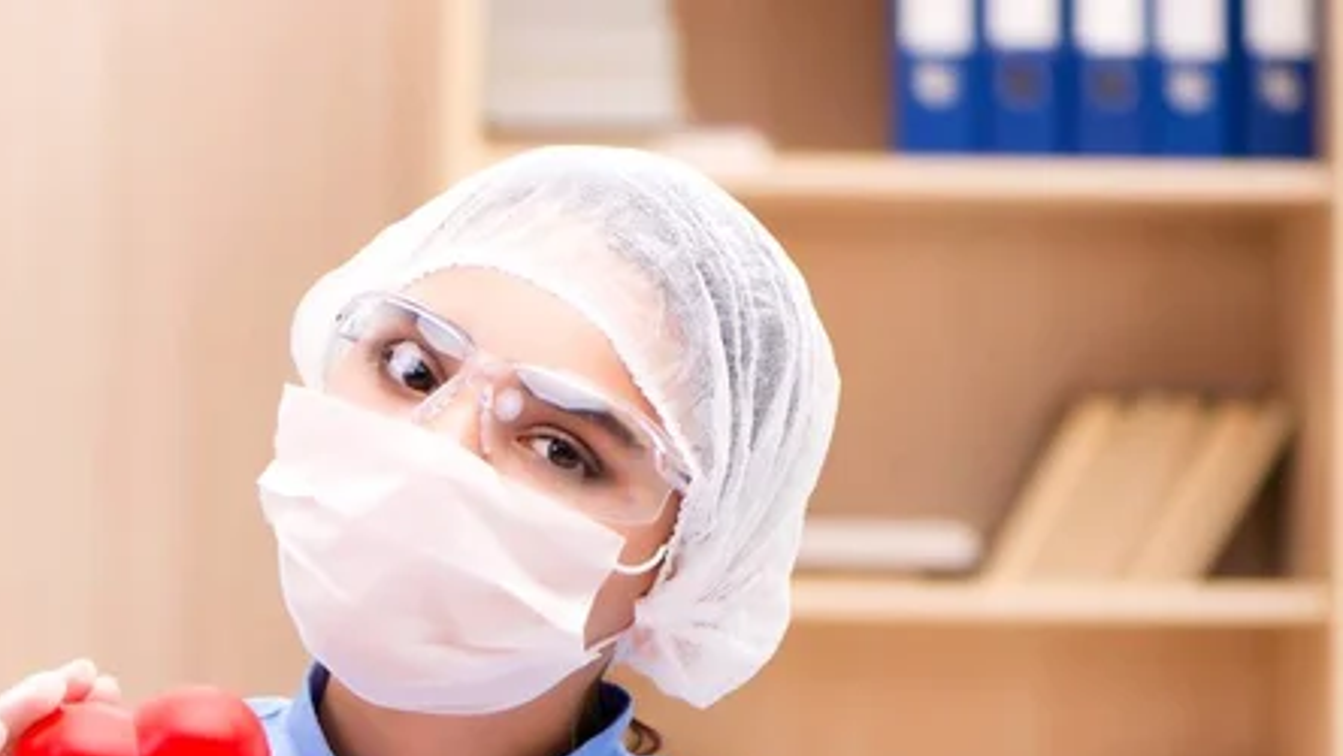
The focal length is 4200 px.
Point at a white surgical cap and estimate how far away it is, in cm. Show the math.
Location: (679, 358)
Edge pixels: (509, 158), (787, 618)
Apparent span = sqrt((787 - 509)^2 + (618 - 158)^2) = 537 px
Real span: about 21.7 cm
Depth = focal length * real span / apparent span = 4200 * 21.7 / 537 = 169.7 cm
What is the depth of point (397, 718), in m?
1.679
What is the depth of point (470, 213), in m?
1.689
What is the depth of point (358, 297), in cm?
167.6
